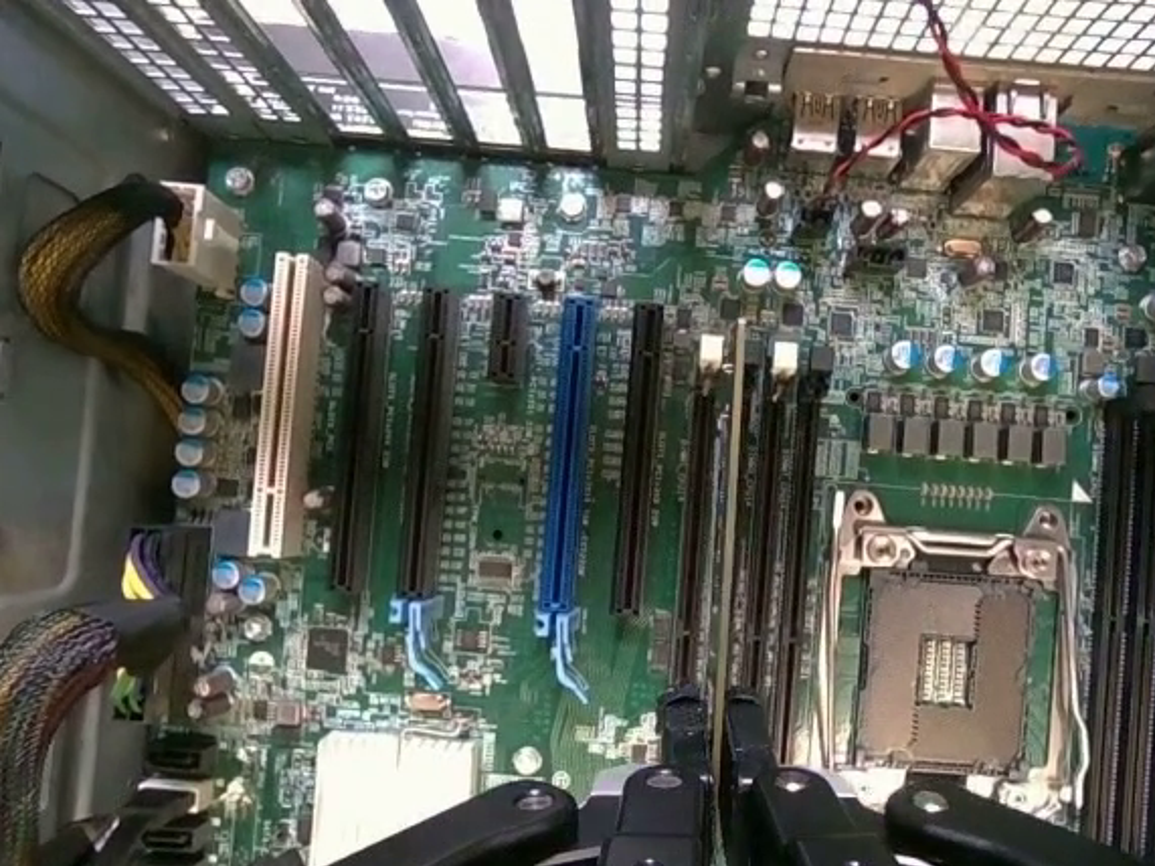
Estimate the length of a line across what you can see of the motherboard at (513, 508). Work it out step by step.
Real span: about 27.7 cm
Endpoints: (181, 515), (1103, 498)
Span in pixels = sqrt((1103 - 181)^2 + (515 - 498)^2) = 922 px
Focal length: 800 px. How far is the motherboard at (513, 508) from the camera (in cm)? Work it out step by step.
Distance = focal length * real span / span in pixels = 800 * 27.7 / 922 = 24.0 cm
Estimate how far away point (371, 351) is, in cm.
22.7
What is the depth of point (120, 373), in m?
0.217
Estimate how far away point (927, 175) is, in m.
0.231
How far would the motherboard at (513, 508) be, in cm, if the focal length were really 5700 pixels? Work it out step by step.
Distance = focal length * real span / span in pixels = 5700 * 27.7 / 922 = 171.2 cm
